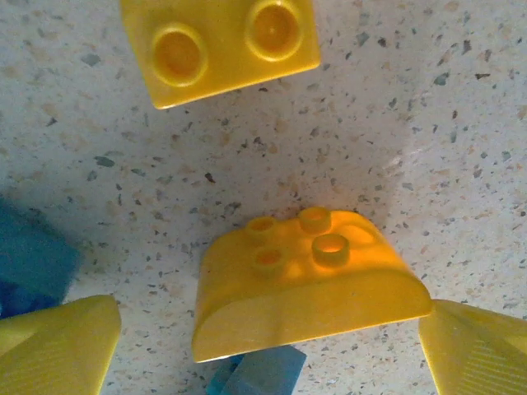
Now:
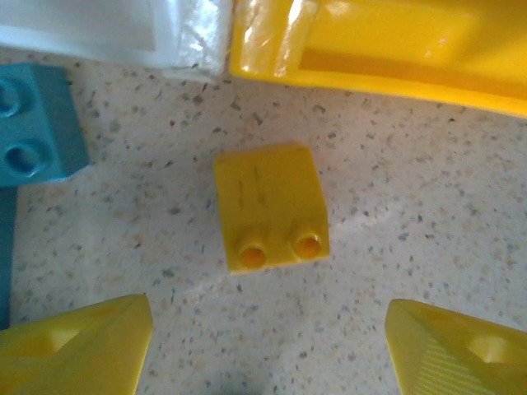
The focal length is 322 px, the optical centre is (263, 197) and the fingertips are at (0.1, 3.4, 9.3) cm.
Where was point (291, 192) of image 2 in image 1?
out of view
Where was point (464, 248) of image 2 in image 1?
out of view
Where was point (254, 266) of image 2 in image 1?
[188, 76]
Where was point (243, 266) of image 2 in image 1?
[169, 79]
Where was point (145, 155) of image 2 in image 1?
out of view
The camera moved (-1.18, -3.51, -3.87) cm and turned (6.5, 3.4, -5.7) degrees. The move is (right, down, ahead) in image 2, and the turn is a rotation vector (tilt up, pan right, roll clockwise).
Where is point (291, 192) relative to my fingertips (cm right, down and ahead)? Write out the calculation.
Match in image 1: out of view, so can't triangulate
Estimated depth ≈ 9.6 cm
Right of the camera = (x − centre x) × depth / focal length = (291 − 263) × 9.6 / 322 = 0.8 cm
Down from the camera = (y − centre y) × depth / focal length = (192 − 197) × 9.6 / 322 = -0.1 cm
Offset = (right, down, depth) − fingertips = (0.8, -0.1, 9.6) − (0.1, 3.4, 9.3) = (0.7, -3.5, 0.3) cm
Between the fingers? no
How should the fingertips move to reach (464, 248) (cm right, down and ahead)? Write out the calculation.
Match in image 1: out of view, so can't triangulate
Estimated depth ≈ 14.0 cm
Right of the camera = (x − centre x) × depth / focal length = (464 − 263) × 14.0 / 322 = 8.7 cm
Down from the camera = (y − centre y) × depth / focal length = (248 − 197) × 14.0 / 322 = 2.2 cm
Offset = (right, down, depth) − fingertips = (8.7, 2.2, 14.0) − (0.1, 3.4, 9.3) = (8.6, -1.2, 4.7) cm
Between the fingers? no
